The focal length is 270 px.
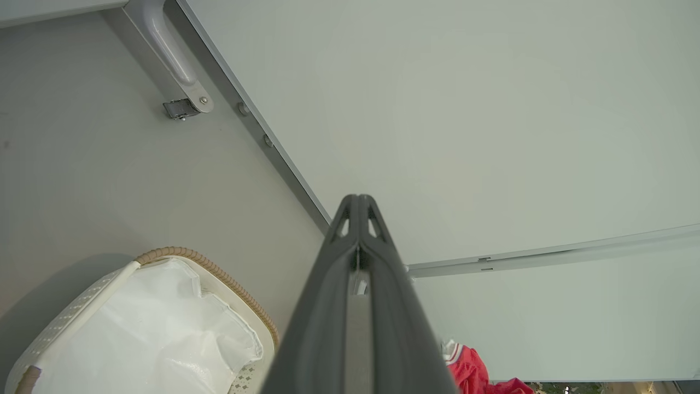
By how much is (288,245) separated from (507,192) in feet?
1.925

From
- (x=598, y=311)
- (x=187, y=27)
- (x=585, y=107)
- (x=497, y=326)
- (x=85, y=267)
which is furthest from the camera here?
(x=497, y=326)

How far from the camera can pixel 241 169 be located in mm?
655

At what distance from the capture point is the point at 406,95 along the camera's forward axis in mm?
550

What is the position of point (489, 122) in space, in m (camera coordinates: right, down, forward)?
(0.289, -0.136, 0.550)

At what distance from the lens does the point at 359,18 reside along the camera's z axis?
0.479 metres

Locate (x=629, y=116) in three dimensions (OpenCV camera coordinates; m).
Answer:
(0.531, -0.136, 0.481)

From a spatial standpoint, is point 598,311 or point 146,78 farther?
point 598,311

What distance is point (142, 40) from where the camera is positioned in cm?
49.6

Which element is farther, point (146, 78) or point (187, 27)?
point (187, 27)

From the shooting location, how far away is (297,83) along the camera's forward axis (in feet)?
1.894

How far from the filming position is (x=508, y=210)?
0.685m

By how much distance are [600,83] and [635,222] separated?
1.376 ft

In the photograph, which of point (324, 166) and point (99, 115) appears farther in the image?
point (324, 166)

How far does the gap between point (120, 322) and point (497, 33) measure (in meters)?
0.719

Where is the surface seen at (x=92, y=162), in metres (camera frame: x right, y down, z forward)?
(-0.397, -0.038, 0.390)

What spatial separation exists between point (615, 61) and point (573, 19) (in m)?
0.109

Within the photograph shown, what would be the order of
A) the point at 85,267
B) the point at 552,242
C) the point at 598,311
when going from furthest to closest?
1. the point at 598,311
2. the point at 552,242
3. the point at 85,267

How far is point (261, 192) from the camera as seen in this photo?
0.698 metres

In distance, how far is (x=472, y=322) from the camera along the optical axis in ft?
3.418

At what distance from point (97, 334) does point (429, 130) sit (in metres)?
0.637

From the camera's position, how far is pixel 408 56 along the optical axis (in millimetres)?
501

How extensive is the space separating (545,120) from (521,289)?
0.615 meters
